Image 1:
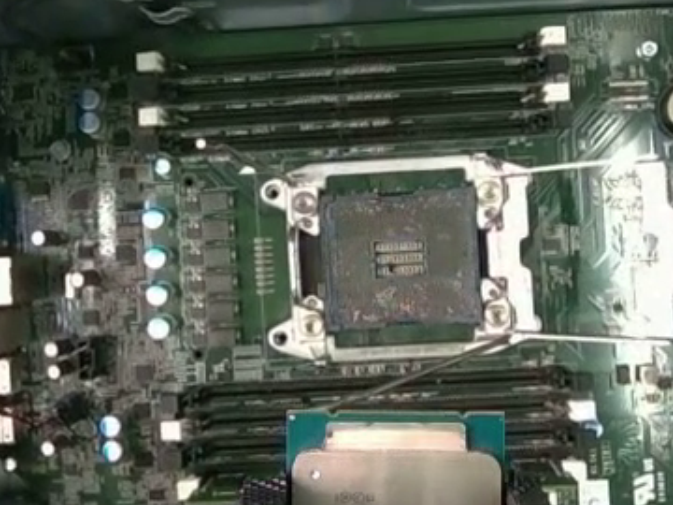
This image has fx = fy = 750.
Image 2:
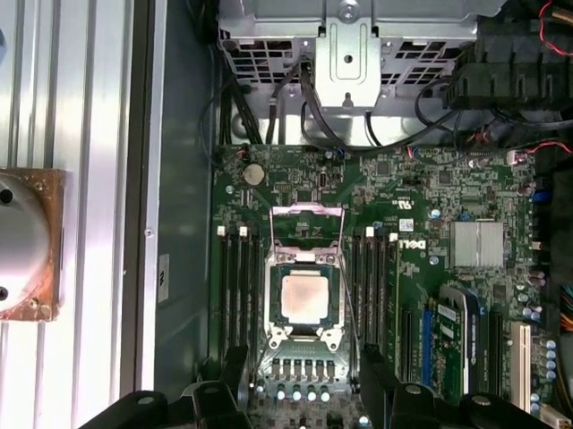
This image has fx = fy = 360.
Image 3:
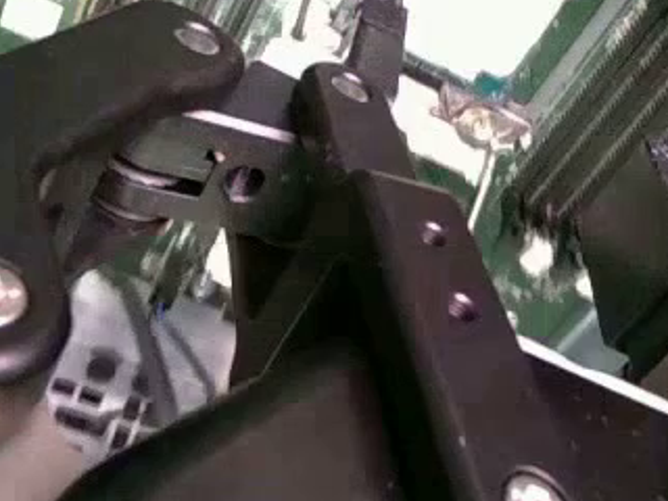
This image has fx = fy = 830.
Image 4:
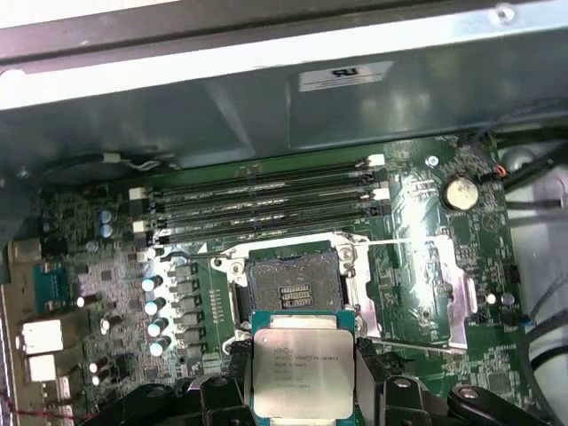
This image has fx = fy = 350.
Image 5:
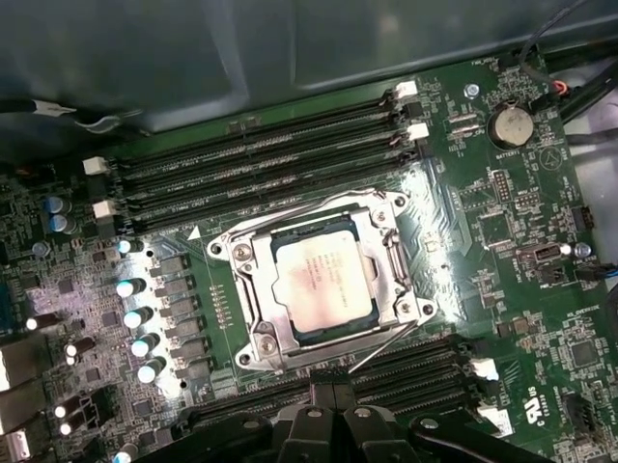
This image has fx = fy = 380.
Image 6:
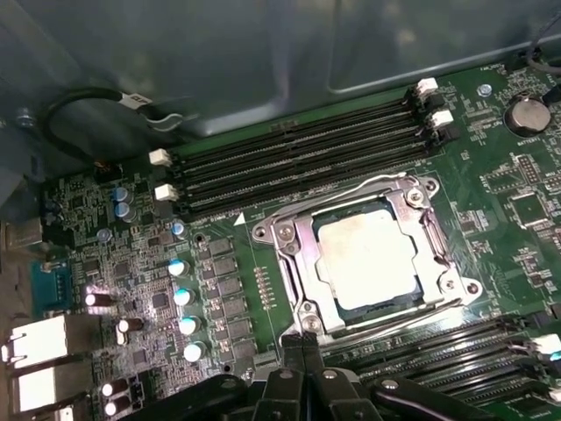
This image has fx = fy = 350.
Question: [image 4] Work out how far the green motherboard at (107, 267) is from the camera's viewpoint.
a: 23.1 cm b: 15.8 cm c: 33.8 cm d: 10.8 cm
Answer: a

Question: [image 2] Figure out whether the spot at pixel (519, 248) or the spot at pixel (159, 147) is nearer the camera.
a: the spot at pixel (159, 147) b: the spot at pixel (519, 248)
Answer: a

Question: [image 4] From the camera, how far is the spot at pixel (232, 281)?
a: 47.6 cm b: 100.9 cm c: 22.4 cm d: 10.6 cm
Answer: c

